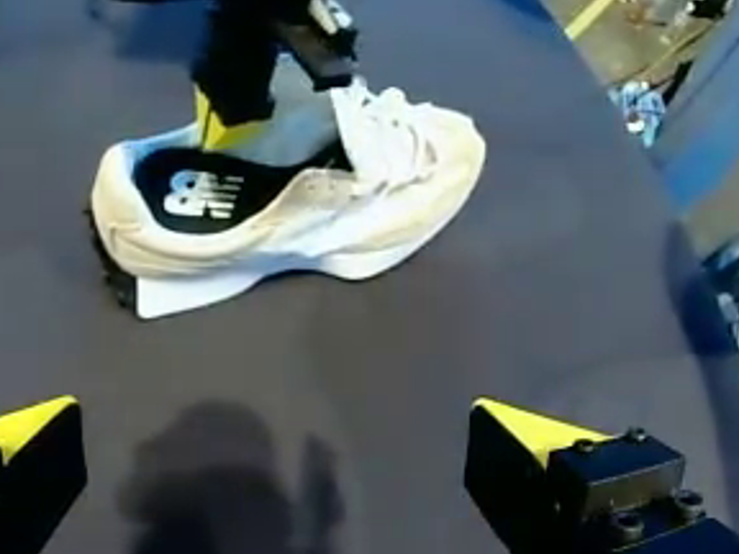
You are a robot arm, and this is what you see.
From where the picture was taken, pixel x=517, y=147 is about 48.1 centimeters away.
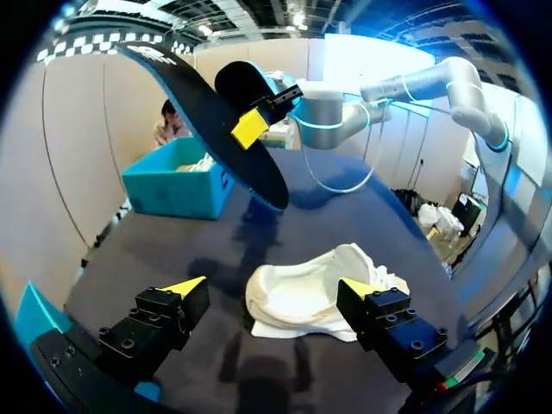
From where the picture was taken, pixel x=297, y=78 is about 174.8 centimeters away.
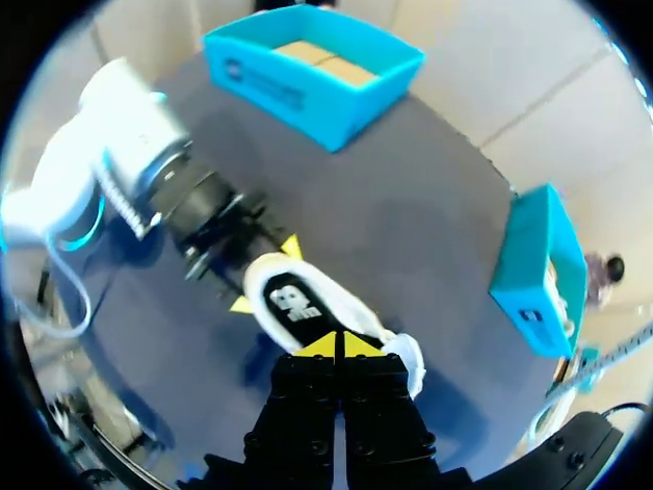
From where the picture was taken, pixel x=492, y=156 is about 136.6 centimeters away.
